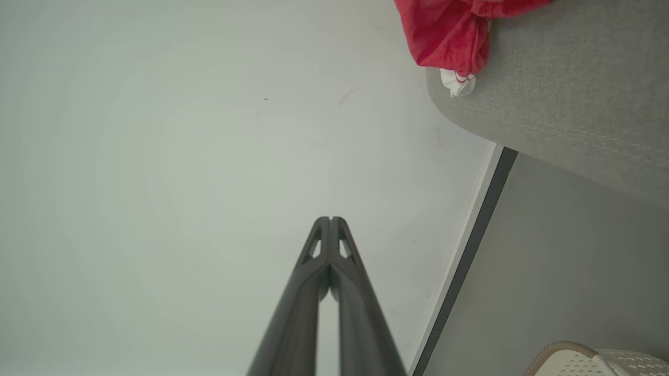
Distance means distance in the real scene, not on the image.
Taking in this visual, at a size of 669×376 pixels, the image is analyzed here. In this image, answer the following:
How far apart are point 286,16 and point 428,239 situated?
61.6 centimetres

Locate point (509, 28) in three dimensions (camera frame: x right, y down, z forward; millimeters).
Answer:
(144, -144, 195)

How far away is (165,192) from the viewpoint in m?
0.605

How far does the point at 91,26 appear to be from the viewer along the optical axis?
449 millimetres

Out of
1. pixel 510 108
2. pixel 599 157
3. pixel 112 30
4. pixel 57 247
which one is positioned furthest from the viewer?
pixel 57 247

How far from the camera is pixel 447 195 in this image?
0.645m

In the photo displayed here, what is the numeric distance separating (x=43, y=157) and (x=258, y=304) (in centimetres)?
63.5

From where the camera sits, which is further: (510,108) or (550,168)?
(550,168)

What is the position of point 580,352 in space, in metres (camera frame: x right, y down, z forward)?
(0.325, 0.188, 0.307)

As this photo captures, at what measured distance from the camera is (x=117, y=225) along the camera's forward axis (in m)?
0.634

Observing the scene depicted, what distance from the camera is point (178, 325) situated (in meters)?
0.801

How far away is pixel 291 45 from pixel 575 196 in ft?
2.027

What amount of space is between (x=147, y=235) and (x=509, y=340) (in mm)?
945

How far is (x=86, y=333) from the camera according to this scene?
0.794 meters

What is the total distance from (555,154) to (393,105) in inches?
15.04

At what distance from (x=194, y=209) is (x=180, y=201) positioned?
0.116 feet

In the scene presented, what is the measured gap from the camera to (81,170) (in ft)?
1.858

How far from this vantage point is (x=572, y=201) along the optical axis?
1.546 feet

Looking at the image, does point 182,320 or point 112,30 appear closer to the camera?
point 112,30

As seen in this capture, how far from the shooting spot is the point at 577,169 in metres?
0.199

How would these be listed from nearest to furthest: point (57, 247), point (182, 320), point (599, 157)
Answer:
point (599, 157) < point (57, 247) < point (182, 320)

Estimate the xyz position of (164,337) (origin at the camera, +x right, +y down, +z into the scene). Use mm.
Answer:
(-547, 429, 823)

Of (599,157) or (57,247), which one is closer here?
(599,157)
